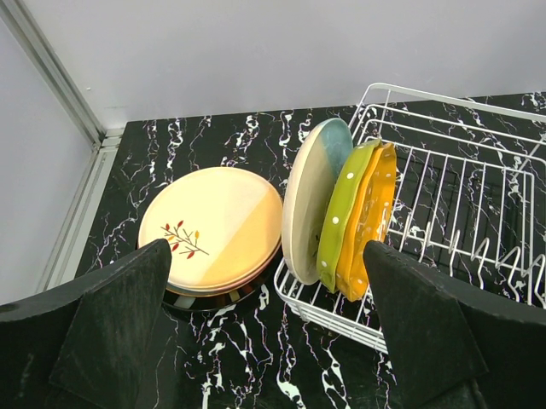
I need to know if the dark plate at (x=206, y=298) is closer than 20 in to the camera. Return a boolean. True
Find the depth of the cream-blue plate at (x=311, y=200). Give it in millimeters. 362 mm.
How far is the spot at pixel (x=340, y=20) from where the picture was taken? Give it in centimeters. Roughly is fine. 56 cm.
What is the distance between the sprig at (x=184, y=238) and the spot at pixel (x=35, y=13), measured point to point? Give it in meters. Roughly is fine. 0.45 m.
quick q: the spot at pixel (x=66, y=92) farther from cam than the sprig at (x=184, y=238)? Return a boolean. True
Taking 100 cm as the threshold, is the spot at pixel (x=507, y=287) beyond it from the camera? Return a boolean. False
